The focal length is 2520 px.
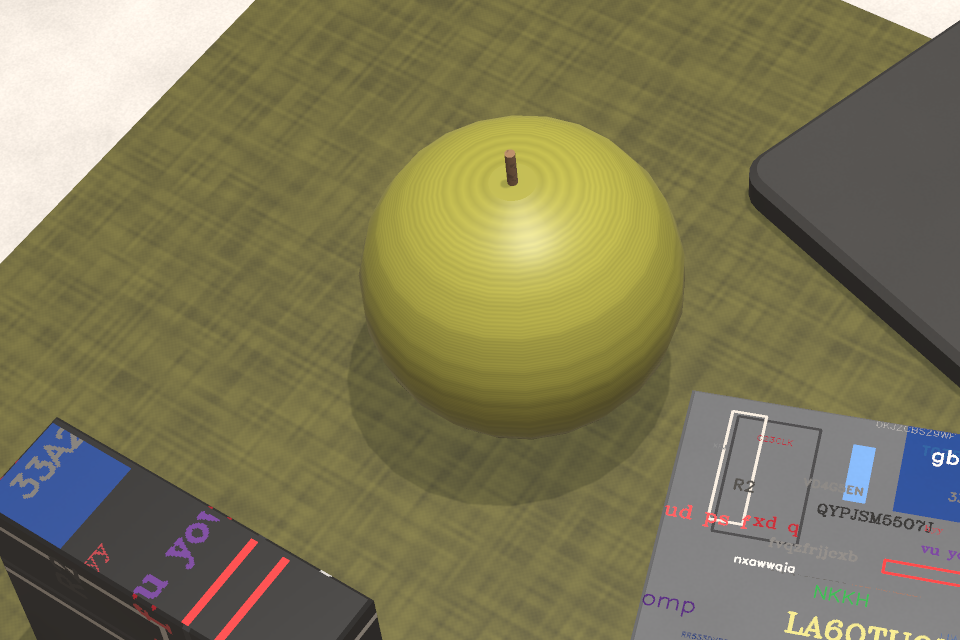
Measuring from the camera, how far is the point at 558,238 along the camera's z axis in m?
0.574

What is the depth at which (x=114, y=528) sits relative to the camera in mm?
533

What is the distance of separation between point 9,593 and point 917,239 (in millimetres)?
243

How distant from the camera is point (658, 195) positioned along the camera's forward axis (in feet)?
1.966

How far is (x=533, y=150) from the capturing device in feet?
1.929

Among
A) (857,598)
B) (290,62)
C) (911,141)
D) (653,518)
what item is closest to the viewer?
(857,598)

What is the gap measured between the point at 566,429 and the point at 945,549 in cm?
11.4

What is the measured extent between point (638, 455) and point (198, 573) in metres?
0.138

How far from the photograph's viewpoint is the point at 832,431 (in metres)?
0.536

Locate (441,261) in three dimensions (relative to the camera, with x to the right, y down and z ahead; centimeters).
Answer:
(-0.9, -1.3, 57.7)

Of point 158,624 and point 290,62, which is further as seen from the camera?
point 290,62

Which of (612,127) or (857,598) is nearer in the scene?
(857,598)

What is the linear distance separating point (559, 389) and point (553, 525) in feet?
0.144

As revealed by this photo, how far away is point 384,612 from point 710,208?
145 mm

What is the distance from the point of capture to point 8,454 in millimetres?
635

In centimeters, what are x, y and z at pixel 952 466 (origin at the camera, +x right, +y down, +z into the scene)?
(9.9, 3.1, 52.9)

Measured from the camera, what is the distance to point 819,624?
0.509m

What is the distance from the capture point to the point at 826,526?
1.713 feet

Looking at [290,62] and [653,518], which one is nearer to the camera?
[653,518]

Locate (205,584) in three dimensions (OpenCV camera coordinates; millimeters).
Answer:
(-57, 55, 524)

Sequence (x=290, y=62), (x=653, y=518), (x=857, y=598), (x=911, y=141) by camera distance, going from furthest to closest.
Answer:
(x=290, y=62) > (x=911, y=141) > (x=653, y=518) > (x=857, y=598)

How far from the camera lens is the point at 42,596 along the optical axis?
561 millimetres

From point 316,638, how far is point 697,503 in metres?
0.084
